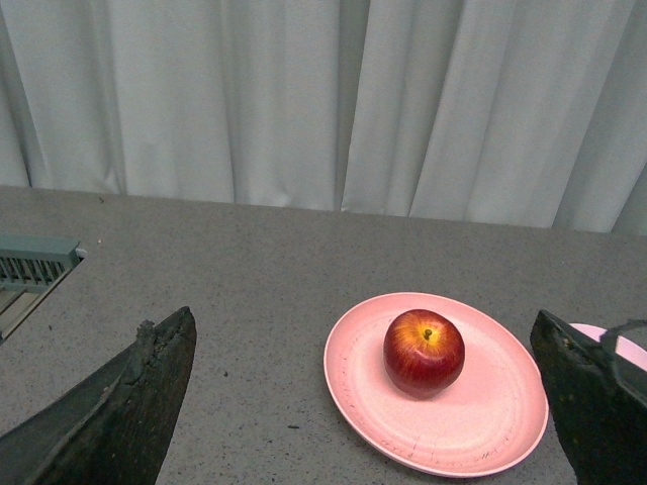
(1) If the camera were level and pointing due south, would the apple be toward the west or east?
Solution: west
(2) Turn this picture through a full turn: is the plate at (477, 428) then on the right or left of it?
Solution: right
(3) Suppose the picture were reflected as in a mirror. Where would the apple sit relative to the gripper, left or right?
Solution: left
